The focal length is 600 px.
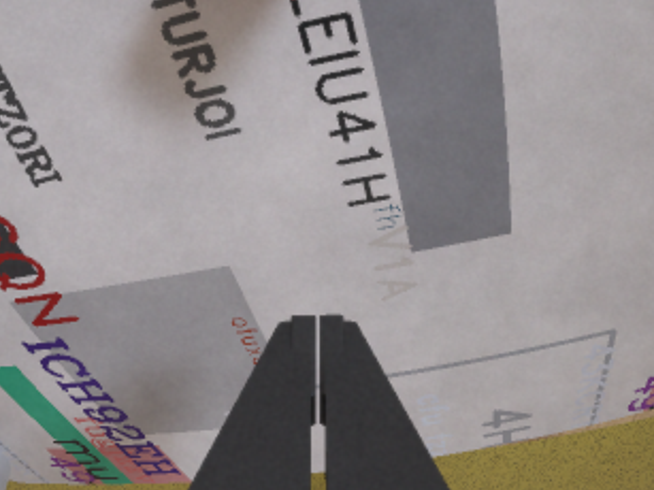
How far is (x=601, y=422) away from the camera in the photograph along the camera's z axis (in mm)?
257

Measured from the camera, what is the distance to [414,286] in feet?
0.61

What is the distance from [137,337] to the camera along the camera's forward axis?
20.3cm

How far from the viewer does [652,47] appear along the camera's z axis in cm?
13.0

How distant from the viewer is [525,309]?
196 millimetres

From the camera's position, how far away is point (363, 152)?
0.498ft

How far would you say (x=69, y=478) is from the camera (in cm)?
29.0

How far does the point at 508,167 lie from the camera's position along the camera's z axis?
0.510 ft

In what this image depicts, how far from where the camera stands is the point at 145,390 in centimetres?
22.6
